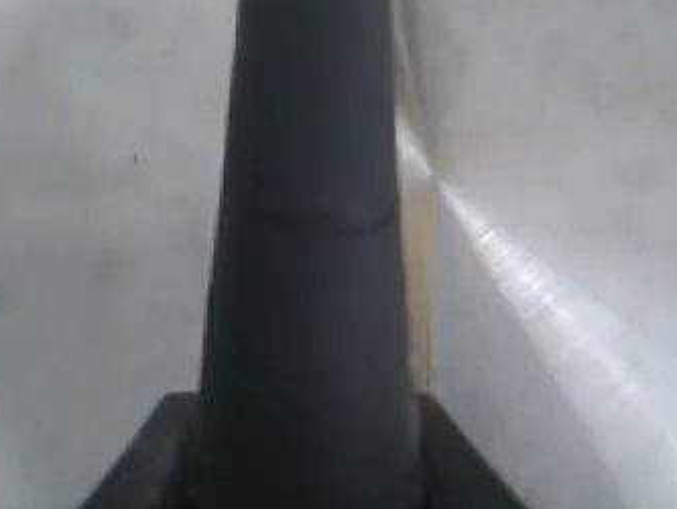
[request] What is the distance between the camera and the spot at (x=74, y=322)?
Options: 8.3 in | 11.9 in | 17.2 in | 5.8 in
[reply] 8.3 in
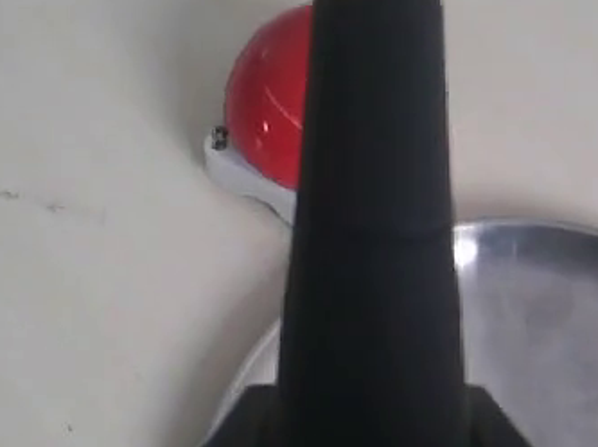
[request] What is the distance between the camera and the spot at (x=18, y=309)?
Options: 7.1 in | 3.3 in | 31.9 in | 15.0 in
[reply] 15.0 in
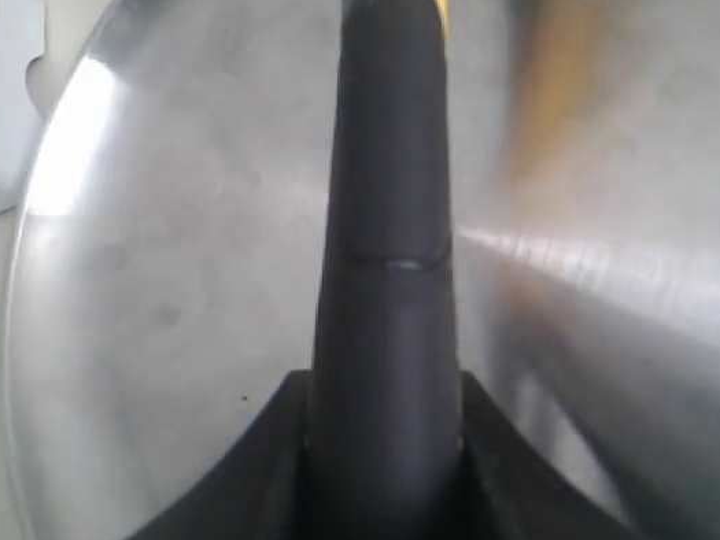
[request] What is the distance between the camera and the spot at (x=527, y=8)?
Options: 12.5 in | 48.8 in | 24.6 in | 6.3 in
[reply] 6.3 in
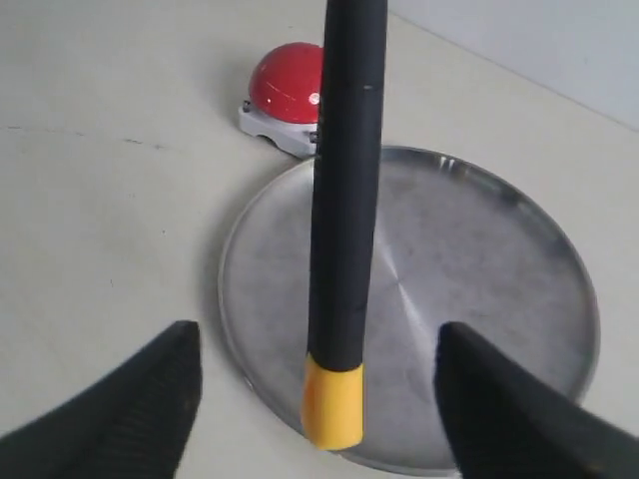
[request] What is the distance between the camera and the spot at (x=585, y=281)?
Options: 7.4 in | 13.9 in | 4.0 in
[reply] 13.9 in
